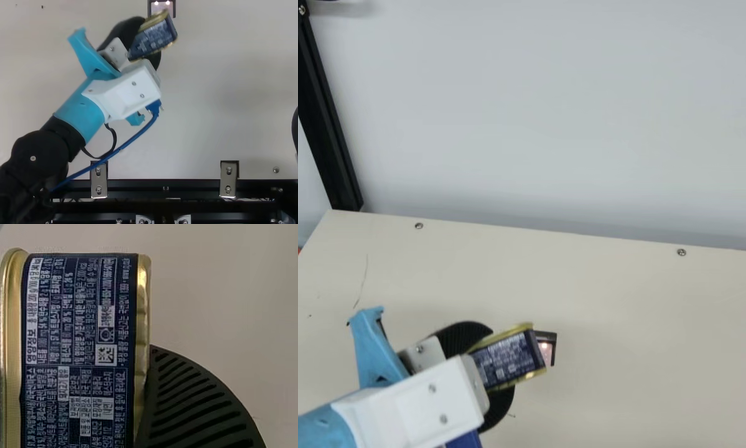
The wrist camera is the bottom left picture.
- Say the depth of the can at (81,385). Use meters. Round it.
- 0.11 m.
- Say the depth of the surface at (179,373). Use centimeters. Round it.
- 12 cm.
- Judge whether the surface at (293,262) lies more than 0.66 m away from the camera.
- No.
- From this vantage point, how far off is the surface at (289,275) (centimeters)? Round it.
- 28 cm.
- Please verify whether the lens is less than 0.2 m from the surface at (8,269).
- Yes.
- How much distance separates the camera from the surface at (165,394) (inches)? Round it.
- 4 in.
